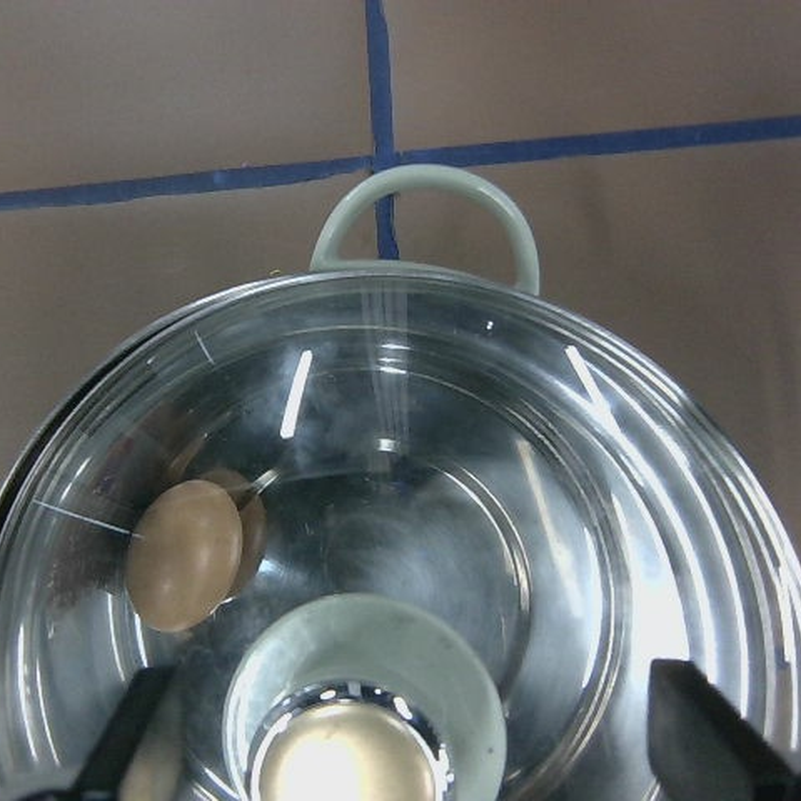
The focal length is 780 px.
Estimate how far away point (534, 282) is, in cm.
24.1
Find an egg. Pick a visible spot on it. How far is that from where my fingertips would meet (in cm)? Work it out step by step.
Where the fingertips would meet: pixel (407, 680), depth ≈ 16.0 cm
Egg: pixel (186, 549), depth ≈ 28.9 cm
Forward = object depth - fingertip depth = 28.9 - 16.0 = 12.9 cm
Right of the fingertips ≈ -7.3 cm
Down from the fingertips ≈ -0.2 cm
Total distance = √(forward² + right² + down²) = √(12.9² + (-7.3)² + (-0.2)²) = 14.8 cm
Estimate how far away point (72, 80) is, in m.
0.373
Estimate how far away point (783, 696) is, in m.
0.217
